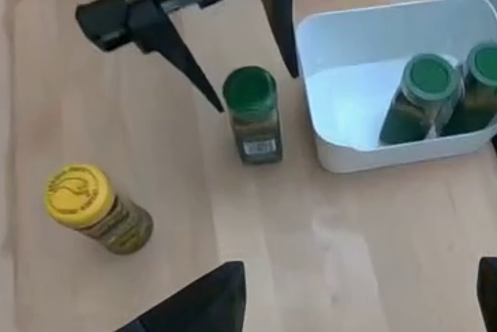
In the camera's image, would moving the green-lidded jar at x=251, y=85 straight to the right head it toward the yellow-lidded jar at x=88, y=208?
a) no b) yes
a

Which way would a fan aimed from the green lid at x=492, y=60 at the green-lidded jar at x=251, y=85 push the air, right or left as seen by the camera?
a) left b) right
a

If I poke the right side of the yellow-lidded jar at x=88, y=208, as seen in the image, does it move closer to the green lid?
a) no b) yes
a

